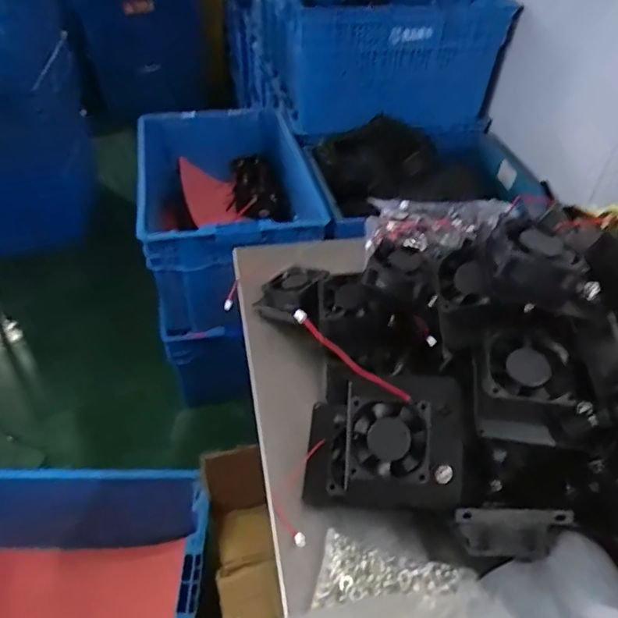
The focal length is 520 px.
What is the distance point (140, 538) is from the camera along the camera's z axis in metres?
1.142

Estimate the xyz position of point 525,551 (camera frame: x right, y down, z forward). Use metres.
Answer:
(0.159, 0.177, 0.379)

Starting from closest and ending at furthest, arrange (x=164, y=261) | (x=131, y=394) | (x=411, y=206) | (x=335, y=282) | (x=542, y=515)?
1. (x=542, y=515)
2. (x=335, y=282)
3. (x=411, y=206)
4. (x=164, y=261)
5. (x=131, y=394)

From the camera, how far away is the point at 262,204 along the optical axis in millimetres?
1377

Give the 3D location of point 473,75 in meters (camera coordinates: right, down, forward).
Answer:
(0.430, -0.612, 1.354)

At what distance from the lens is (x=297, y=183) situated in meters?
1.346

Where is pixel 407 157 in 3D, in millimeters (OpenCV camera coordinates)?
(254, -391, 1331)

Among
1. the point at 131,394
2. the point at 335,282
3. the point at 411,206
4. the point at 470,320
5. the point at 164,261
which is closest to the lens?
the point at 470,320

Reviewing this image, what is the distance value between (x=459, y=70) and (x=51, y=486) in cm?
135.1

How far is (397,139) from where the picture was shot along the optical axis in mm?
1329

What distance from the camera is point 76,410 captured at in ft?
4.754

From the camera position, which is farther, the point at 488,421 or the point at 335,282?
the point at 335,282

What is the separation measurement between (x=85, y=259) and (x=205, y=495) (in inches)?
39.50

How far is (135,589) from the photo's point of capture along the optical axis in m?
1.143

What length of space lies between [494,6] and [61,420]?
1546 millimetres

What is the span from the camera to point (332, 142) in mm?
1316

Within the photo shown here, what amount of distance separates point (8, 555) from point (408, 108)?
1492 mm

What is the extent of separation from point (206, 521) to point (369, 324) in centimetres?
60.9

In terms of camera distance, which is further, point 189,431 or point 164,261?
point 189,431

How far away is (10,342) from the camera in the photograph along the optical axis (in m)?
1.668

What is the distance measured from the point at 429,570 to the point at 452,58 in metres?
1.275

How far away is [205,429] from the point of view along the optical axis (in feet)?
4.751

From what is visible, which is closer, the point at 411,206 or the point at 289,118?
the point at 411,206
